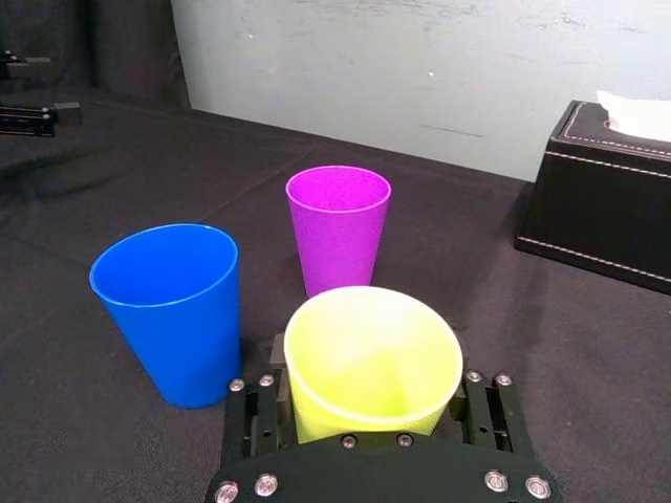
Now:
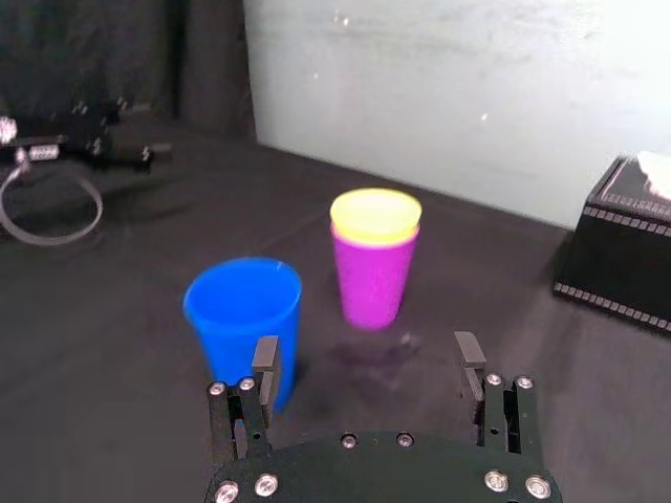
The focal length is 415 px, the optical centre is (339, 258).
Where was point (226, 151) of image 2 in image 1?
[154, 118]
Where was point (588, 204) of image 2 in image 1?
[551, 145]
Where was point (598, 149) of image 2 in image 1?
[544, 102]
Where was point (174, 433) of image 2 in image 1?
[97, 438]
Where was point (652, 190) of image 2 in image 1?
[612, 127]
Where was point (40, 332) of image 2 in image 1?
out of view
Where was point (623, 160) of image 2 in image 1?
[579, 103]
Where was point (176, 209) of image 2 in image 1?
[96, 181]
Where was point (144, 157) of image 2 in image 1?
[43, 115]
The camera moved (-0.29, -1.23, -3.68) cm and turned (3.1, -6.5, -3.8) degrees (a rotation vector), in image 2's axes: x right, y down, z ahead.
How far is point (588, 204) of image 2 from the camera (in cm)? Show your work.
Match in image 1: (551, 145)
Lens distortion: small
Corrected for the turn = (551, 145) rotated by (-3.1, 6.5, 3.8) degrees = (618, 179)
Parallax in x = 618 - 588 = 30 px
Pixels from centre = 618 - 339 = 279 px
Depth = (focal length · move right - pixels from centre · move ahead) / parallax = (415 · (-0.29) - 279 · (-3.68)) / 30 = (-120.35 - (-1026.72)) / 30 = 906.37 / 30 = 30.2 cm
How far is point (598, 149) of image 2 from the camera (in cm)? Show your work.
Match in image 1: (544, 102)
Lens distortion: small
Corrected for the turn = (544, 102) rotated by (-3.1, 6.5, 3.8) degrees = (612, 134)
Parallax in y = 134 - 149 = -15 px
Pixels from centre = 134 - 258 = -124 px
Depth = (focal length · move down - pixels from centre · move ahead) / parallax = (415 · (-1.23) - (-124) · (-3.68)) / (-15) = (-510.45 - 456.32) / (-15) = -966.77 / (-15) = 64.5 cm
